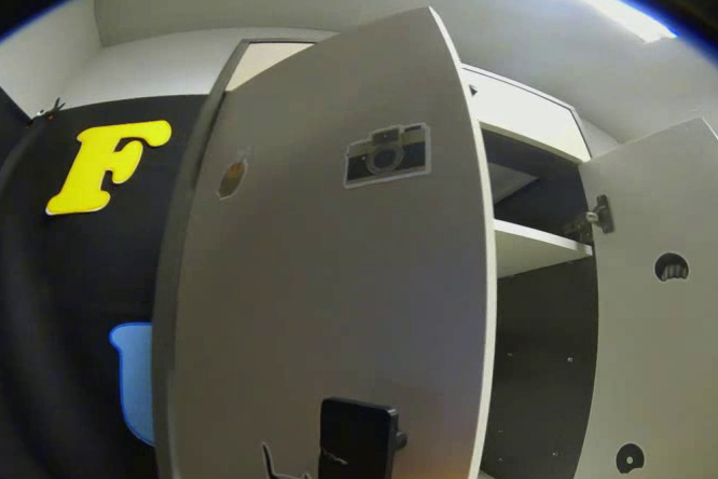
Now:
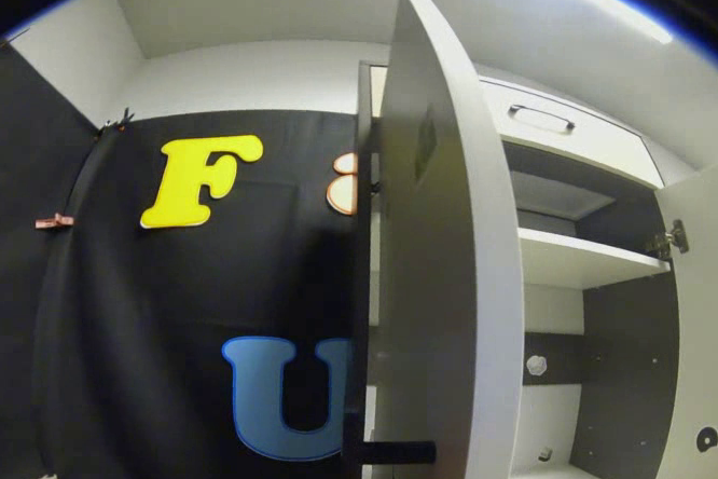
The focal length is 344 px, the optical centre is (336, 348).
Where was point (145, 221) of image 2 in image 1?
[50, 208]
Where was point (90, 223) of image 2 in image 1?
[4, 211]
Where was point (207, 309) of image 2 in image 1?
[98, 294]
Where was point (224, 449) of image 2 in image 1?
[114, 436]
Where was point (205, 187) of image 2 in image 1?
[108, 173]
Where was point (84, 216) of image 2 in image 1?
[1, 204]
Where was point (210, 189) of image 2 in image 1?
[113, 175]
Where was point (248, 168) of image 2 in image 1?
[152, 153]
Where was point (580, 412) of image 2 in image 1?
[488, 413]
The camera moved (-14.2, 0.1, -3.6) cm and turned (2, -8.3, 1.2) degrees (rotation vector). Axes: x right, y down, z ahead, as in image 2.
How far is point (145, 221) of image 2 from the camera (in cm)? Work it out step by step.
Same point in image 1: (50, 208)
Lens distortion: too large to triangulate
Estimated depth ≈ 70.0 cm
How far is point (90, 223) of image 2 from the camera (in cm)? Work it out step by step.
Same point in image 1: (4, 211)
Lens distortion: too large to triangulate
Estimated depth ≈ 65.5 cm
